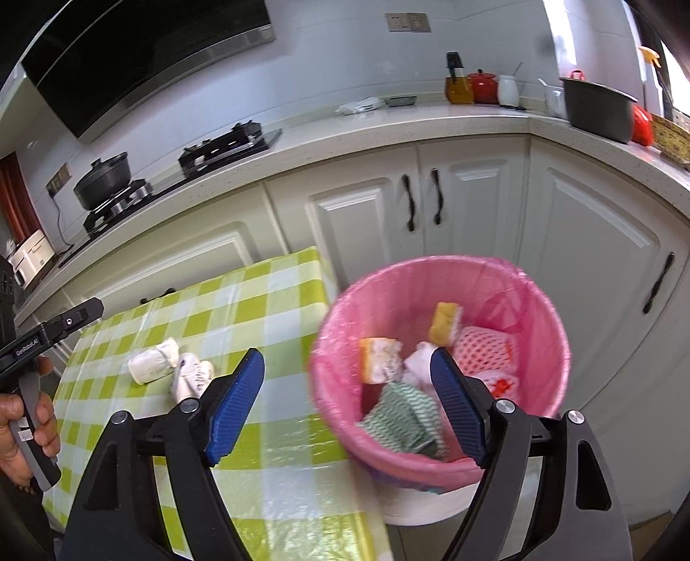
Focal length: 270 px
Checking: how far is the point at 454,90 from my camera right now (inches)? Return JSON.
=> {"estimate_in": 24.2}
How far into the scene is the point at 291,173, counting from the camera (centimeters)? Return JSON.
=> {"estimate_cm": 44.7}
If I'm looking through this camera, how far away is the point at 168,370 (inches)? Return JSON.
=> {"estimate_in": 13.2}
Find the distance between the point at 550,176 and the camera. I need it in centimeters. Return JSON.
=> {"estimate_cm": 42.7}
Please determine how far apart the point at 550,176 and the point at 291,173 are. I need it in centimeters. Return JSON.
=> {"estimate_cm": 55.7}
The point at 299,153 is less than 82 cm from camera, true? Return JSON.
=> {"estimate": true}
